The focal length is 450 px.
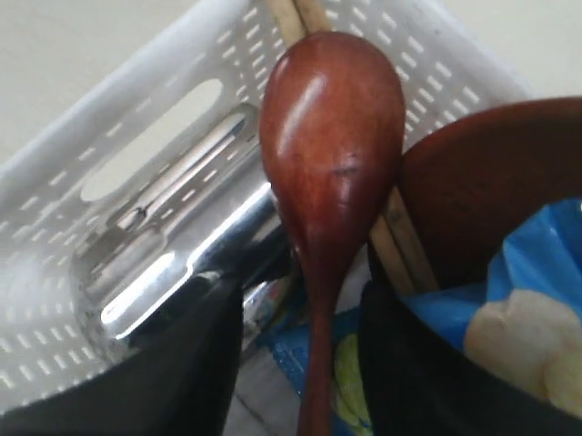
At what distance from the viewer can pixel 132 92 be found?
11.6 cm

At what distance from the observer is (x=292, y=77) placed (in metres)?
0.113

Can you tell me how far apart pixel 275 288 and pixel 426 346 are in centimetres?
6.5

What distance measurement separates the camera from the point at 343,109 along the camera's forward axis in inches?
4.28

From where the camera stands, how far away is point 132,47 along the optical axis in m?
0.202

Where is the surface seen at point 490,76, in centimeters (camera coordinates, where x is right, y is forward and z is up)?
(4.9, 11.1, 3.0)

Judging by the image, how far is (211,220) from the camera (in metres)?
0.136

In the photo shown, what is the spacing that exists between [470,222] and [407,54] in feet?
0.163

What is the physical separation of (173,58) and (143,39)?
98 mm

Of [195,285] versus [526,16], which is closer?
[195,285]

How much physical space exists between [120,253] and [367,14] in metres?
0.100

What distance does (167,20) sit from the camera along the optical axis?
0.204 meters

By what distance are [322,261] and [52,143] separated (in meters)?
0.073

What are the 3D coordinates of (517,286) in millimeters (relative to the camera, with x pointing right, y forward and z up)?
(44, 88, -17)

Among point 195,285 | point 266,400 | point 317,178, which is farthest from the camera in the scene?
point 266,400

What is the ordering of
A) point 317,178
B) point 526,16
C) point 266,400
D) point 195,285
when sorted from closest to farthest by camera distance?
point 317,178 → point 195,285 → point 266,400 → point 526,16

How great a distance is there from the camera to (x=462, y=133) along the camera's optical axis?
0.107 meters

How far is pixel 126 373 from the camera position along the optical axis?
0.070 m

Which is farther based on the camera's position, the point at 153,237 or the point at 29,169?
the point at 153,237

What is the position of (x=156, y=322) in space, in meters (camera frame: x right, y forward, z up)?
(-0.038, 0.130, -0.035)

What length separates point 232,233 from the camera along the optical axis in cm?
13.5

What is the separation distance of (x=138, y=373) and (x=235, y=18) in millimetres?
91

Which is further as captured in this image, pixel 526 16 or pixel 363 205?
pixel 526 16
